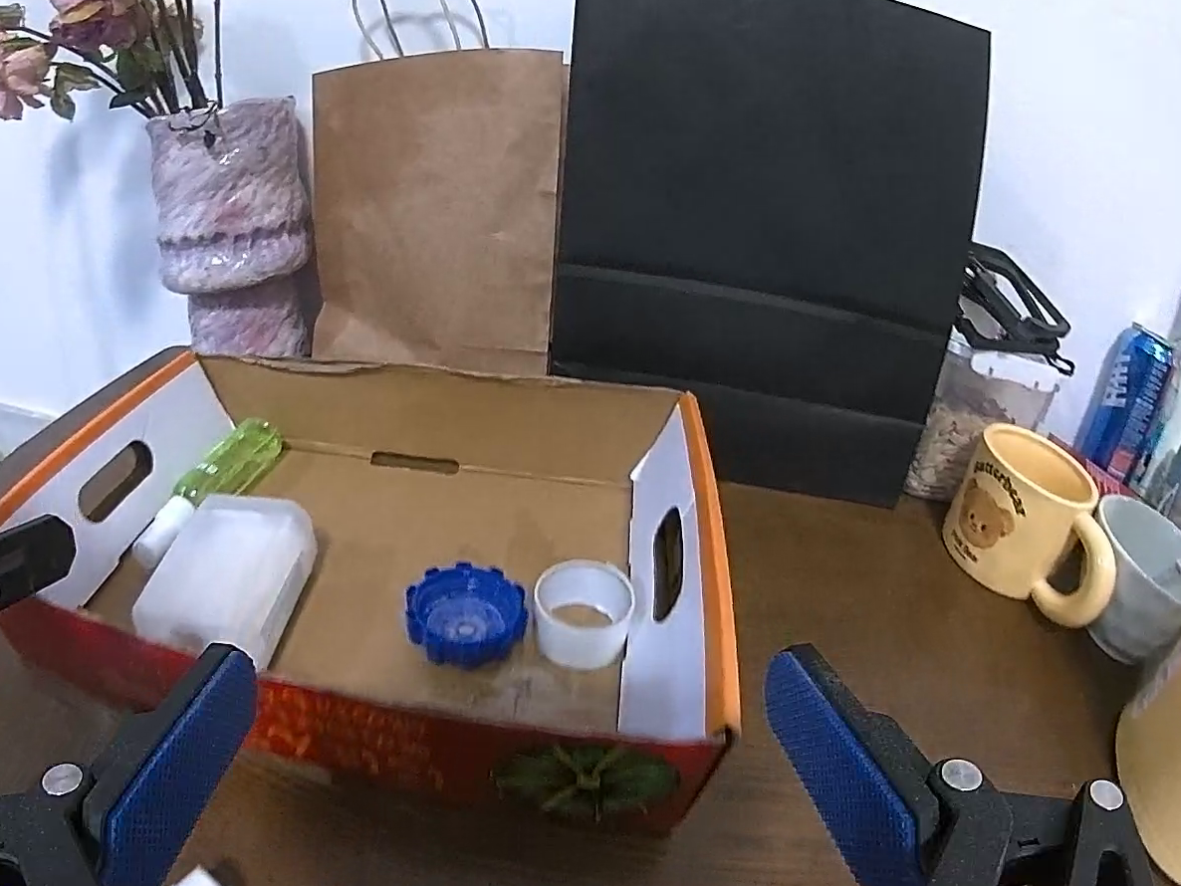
Seen from the wrist camera, is moving the blue ridged lid toward the open cardboard box at (705, 530) a move to the right or to the left? right
Along the camera's axes, how far is it from the yellow bear mug at (1019, 525) to the green spray bottle at (228, 462) in each of left/right, up/down and forward/back? Round it. 18in left, then 1in up, then 3in forward
Horizontally in the photo, is the path from the yellow bear mug to the black paper bag at (765, 211) to the right or to the left? left
is the blue ridged lid too wide for a gripper opening of 0.9in? yep
